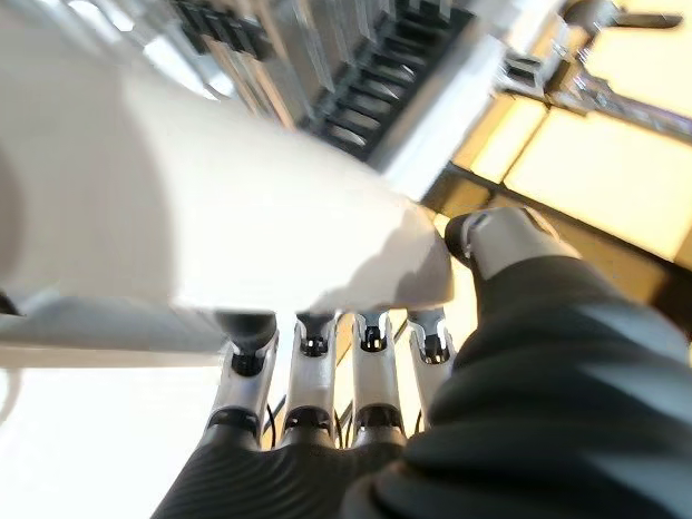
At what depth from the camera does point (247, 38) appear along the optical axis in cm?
16.1

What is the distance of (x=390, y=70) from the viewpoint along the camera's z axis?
28.7 centimetres

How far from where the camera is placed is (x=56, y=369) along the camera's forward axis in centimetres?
13.8

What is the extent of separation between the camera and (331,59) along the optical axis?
26.8 centimetres

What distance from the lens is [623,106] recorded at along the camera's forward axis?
31.3 cm

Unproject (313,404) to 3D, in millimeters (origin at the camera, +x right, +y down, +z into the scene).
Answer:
(-10, 43, 100)

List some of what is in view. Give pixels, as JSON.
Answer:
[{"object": "plate", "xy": [213, 216]}]

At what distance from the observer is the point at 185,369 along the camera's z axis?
0.219 meters

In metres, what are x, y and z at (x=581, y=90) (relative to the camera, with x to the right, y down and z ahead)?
(0.215, -0.155, 0.322)

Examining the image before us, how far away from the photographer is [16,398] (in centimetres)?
12.8

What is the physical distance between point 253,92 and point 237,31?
0.167 feet

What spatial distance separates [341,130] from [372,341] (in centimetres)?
21.1

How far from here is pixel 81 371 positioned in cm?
15.0

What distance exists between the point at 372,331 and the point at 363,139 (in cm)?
20.7
